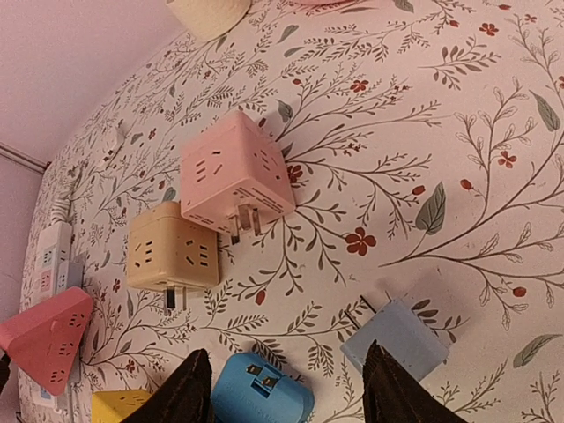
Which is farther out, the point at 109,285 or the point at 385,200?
The point at 109,285
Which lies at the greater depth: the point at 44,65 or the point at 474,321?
The point at 44,65
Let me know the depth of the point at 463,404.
120 millimeters
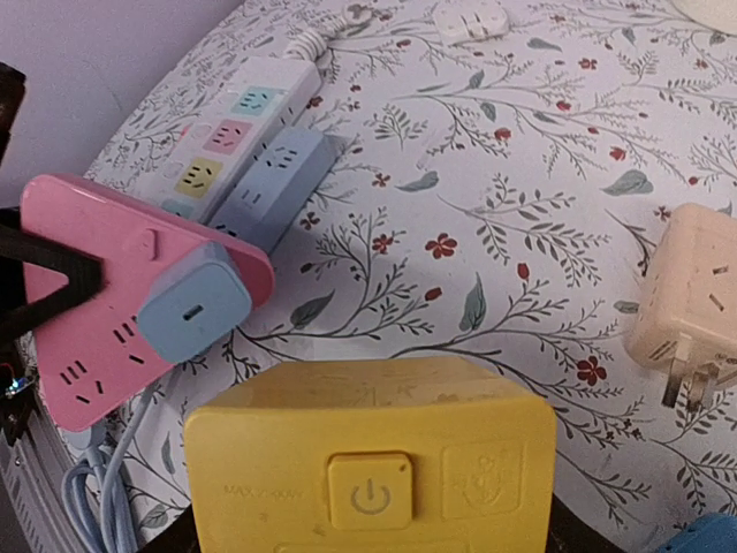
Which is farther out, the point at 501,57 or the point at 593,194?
The point at 501,57
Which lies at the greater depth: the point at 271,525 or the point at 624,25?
The point at 624,25
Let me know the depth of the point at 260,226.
240 millimeters
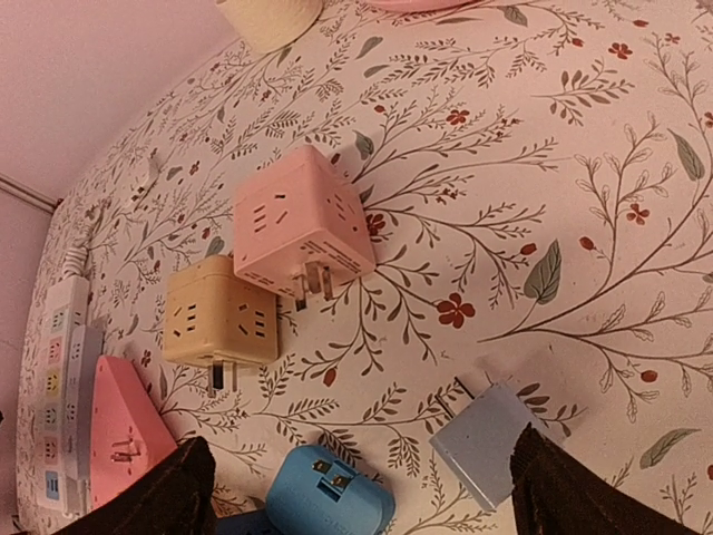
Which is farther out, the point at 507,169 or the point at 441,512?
The point at 507,169
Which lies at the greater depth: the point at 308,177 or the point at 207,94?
The point at 207,94
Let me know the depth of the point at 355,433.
191 millimeters
